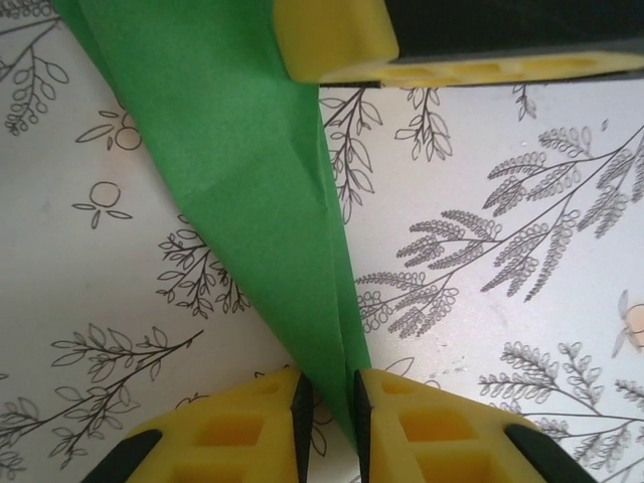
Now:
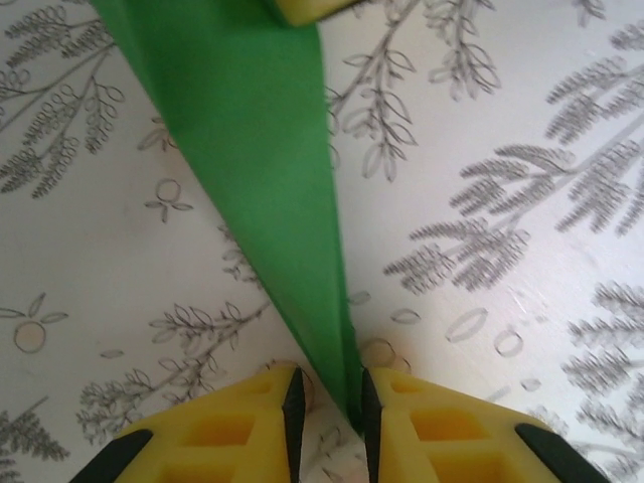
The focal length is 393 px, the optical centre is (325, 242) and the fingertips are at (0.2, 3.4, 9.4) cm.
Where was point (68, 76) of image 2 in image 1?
[0, 38]
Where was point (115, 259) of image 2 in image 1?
[19, 262]
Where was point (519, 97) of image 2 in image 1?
[466, 168]
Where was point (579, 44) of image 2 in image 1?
[516, 135]
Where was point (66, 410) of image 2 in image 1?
out of view
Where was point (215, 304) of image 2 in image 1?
[140, 328]
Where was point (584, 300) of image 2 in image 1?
[493, 355]
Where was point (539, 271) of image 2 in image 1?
[462, 325]
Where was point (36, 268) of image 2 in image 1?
out of view
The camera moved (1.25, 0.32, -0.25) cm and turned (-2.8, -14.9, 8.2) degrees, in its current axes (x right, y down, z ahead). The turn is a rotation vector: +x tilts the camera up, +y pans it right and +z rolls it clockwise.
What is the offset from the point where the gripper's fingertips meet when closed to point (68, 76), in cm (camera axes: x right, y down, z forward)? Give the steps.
In image 1: (0, 38)
Lens distortion: small
With the camera's turn undone = (0, 38) rotated by (2.8, 14.9, -8.2) degrees = (118, 84)
Shift in x = 118 − 68 = 50 px
Pixels from centre = 118 − 325 = -207 px
Depth = (focal length × move right − pixels from centre × move ahead) ÷ shift = (393 × 1.25 − (-207) × (-0.25)) ÷ 50 = (491.25 − 51.75) ÷ 50 = 439.5 ÷ 50 = 8.8 cm
Right of the camera = (x − centre x) × depth ÷ focal length = (68 − 325) × 8.8 ÷ 393 = -5.8 cm
Down from the camera = (y − centre y) × depth ÷ focal length = (76 − 242) × 8.8 ÷ 393 = -3.7 cm
From the fingertips = (right, down, depth) − fingertips = (-5.8, -3.7, 8.8) − (0.2, 3.4, 9.4) = (-6.0, -7.1, -0.6) cm
Between the fingers? no
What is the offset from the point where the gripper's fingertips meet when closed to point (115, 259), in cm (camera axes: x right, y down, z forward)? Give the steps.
In image 1: (19, 262)
Lens distortion: small
With the camera's turn undone = (19, 262) rotated by (2.8, 14.9, -8.2) degrees = (162, 272)
Shift in x = 162 − 115 = 47 px
Pixels from centre = 162 − 325 = -163 px
Depth = (focal length × move right − pixels from centre × move ahead) ÷ shift = (393 × 1.25 − (-163) × (-0.25)) ÷ 47 = (491.25 − 40.75) ÷ 47 = 450.5 ÷ 47 = 9.6 cm
Right of the camera = (x − centre x) × depth ÷ focal length = (115 − 325) × 9.6 ÷ 393 = -5.1 cm
Down from the camera = (y − centre y) × depth ÷ focal length = (259 − 242) × 9.6 ÷ 393 = 0.4 cm
From the fingertips = (right, down, depth) − fingertips = (-5.1, 0.4, 9.6) − (0.2, 3.4, 9.4) = (-5.3, -3.0, 0.2) cm
Between the fingers? no
